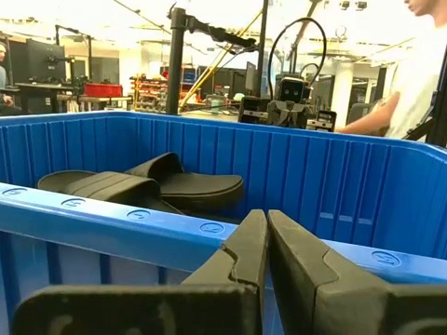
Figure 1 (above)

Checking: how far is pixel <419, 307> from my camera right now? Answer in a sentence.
Seen from the camera, pixel <419, 307> lies at a depth of 0.034 metres.
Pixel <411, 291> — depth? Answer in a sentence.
Relative to the camera, pixel <411, 291> sits at a depth of 0.034 metres.
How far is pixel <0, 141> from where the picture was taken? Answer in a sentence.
In this image, the depth of pixel <0, 141> is roughly 0.378 metres.
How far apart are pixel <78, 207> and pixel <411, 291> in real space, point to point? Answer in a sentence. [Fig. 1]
The distance from pixel <78, 207> to pixel <411, 291> is 0.138 metres.
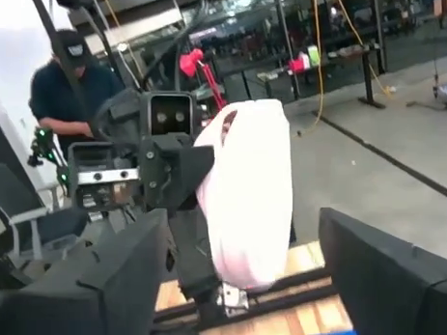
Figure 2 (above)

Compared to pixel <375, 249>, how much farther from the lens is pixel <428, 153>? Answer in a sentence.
The distance from the camera to pixel <428, 153> exceeds that to pixel <375, 249> by 2.767 metres.
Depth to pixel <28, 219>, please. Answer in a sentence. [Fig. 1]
Pixel <28, 219> appears at a camera distance of 0.143 metres.
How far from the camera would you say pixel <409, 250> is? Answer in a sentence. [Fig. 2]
By my estimate, pixel <409, 250> is 0.075 metres from the camera.
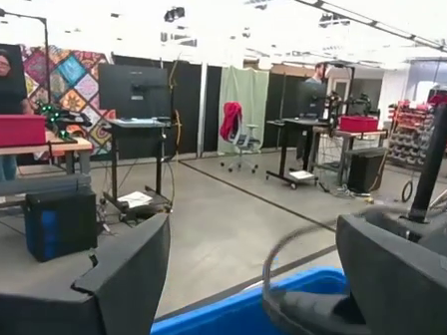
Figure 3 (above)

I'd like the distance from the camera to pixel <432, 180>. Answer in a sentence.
In camera coordinates, pixel <432, 180> has a depth of 1.047 metres.
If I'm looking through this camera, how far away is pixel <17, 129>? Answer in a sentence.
Measured from the camera, pixel <17, 129> is 2.370 metres away.
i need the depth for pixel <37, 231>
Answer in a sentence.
Pixel <37, 231> appears at a camera distance of 2.385 metres.
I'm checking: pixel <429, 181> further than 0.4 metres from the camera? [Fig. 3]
Yes
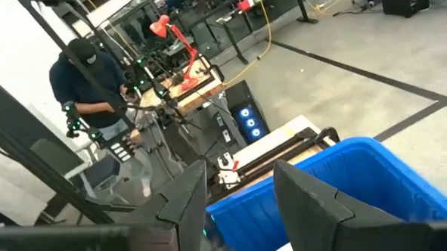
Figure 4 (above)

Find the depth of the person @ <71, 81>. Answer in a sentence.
From the viewpoint of this photo, the person @ <71, 81> is 1.789 metres away.
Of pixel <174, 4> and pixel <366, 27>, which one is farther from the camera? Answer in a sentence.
Checking pixel <366, 27> against pixel <174, 4>, the farther from the camera turns out to be pixel <174, 4>.
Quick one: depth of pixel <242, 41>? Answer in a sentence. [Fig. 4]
The estimated depth of pixel <242, 41> from the camera is 5.009 metres.
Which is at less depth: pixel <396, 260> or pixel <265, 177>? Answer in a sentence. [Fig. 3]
Weighing pixel <396, 260> against pixel <265, 177> for camera distance, the nearer is pixel <396, 260>.
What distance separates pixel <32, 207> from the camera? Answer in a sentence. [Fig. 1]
From the lens, pixel <32, 207> is about 0.142 metres away.
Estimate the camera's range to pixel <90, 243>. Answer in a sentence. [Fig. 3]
Pixel <90, 243> is at a depth of 2.644 metres.
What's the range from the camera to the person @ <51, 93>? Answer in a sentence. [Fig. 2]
The person @ <51, 93> sits 1.695 metres from the camera.
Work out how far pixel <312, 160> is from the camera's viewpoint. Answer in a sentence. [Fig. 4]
From where the picture was taken, pixel <312, 160> is about 0.496 metres away.
